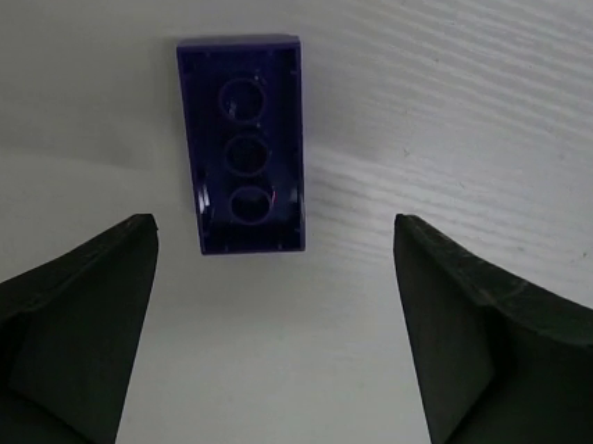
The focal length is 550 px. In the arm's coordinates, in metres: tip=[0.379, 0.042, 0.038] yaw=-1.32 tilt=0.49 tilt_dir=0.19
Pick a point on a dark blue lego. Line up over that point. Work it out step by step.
Dark blue lego: at (243, 144)
Going straight down, the gripper lands at: (271, 209)
Error right in the image ~ -0.007 m
Error up in the image ~ 0.020 m
Image right, in the arm's axes = (cos(yaw), sin(yaw)) = (cos(-1.32), sin(-1.32)) = (0.248, -0.969)
Image up, in the arm's axes = (-sin(yaw), cos(yaw)) = (0.969, 0.248)
Move = error right * image right + error up * image up = -0.007 * (0.248, -0.969) + 0.020 * (0.969, 0.248) = (0.018, 0.012) m
Goal = tip + move = (0.379, 0.042) + (0.018, 0.012) = (0.397, 0.054) m
Distance to move = sqrt(0.018**2 + 0.012**2) = 0.022 m
Lined up before the move (within 0.02 m)? 0.022 >= 0.02, so no
